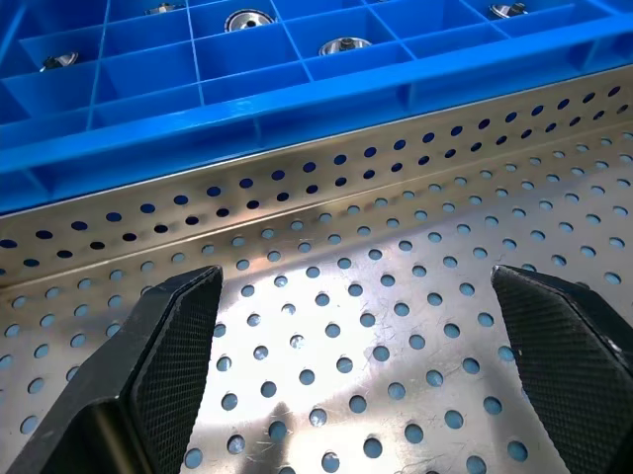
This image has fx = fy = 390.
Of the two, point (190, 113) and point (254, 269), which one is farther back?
point (254, 269)
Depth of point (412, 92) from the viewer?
171 millimeters
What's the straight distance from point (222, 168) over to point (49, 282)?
102 millimeters
